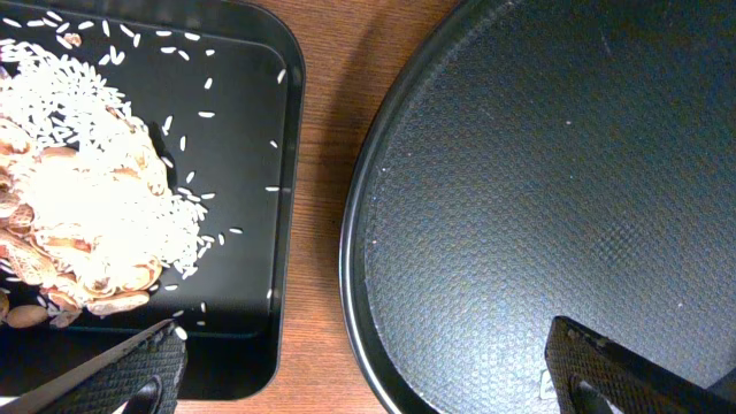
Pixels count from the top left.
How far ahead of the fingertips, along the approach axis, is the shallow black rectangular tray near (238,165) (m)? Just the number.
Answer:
0.116
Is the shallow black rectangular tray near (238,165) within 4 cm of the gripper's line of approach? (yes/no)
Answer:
no
